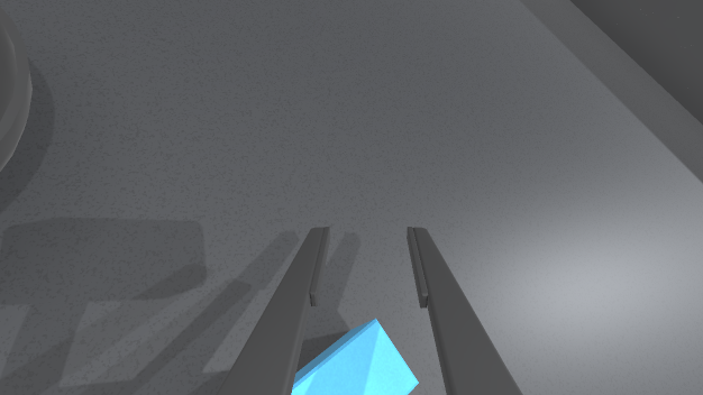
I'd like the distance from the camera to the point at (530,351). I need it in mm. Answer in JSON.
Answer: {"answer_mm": 164}
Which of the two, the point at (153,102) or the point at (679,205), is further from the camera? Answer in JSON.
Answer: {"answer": "point at (679,205)"}
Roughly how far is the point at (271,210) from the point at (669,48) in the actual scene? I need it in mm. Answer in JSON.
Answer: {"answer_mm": 528}
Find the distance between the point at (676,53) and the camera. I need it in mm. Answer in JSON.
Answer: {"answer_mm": 390}
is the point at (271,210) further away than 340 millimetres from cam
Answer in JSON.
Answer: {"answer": false}
